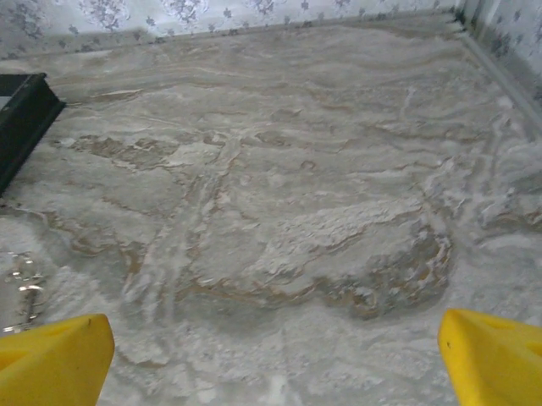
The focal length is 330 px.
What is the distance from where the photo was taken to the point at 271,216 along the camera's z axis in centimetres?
28.9

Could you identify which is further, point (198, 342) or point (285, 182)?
point (285, 182)

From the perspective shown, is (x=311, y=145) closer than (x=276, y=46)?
Yes

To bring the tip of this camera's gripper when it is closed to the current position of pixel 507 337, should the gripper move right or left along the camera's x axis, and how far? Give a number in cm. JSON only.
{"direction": "right", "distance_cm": 5.1}

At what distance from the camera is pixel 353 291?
0.245m

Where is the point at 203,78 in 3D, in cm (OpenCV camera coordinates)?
(-8.7, -15.9, 41.9)

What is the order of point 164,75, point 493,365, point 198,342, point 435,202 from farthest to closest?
point 164,75 > point 435,202 > point 198,342 > point 493,365

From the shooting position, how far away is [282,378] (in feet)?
0.703

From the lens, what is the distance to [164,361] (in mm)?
225

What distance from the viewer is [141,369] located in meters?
0.223

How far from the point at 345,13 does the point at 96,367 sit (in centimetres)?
55.9

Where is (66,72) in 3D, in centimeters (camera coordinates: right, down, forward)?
(-28.2, -18.0, 44.9)

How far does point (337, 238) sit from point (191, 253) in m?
0.121

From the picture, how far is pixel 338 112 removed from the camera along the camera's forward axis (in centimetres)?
36.3

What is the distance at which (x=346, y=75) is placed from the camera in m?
0.403

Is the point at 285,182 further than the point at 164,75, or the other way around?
the point at 164,75

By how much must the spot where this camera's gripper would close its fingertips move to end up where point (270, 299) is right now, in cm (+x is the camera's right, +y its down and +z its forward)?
(-0.2, 3.6, 15.2)

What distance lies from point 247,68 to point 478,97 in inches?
10.78

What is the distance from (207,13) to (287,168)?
0.319 metres

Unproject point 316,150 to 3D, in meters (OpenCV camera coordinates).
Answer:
(0.044, -0.053, 0.332)

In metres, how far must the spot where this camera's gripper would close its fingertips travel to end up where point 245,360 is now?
0.148

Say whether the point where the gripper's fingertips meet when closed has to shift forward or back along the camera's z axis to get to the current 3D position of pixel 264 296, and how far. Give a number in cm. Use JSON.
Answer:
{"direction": "forward", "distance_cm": 15.4}

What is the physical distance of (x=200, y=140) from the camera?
0.350 meters

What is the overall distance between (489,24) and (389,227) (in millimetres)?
429

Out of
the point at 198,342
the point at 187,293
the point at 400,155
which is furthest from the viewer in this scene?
the point at 400,155

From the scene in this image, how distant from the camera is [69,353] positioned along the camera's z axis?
7.7cm

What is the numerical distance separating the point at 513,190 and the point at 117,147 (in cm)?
38.8
